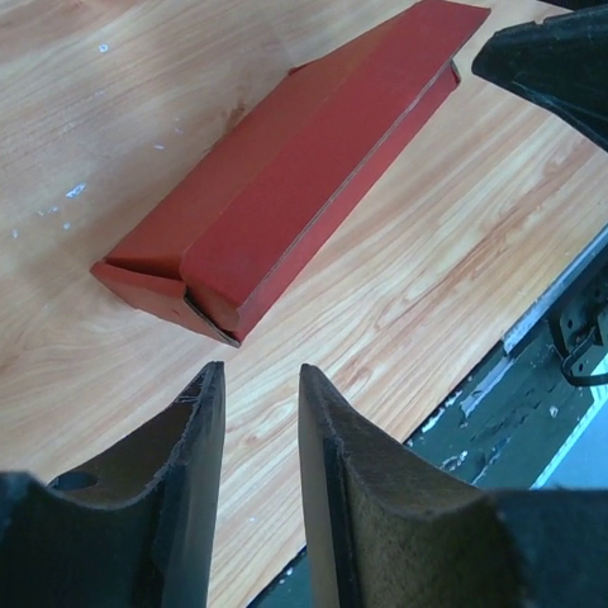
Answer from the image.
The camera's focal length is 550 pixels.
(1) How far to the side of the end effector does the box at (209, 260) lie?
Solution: 1.3 centimeters to the left
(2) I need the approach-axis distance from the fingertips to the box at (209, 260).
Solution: 1.6 centimeters
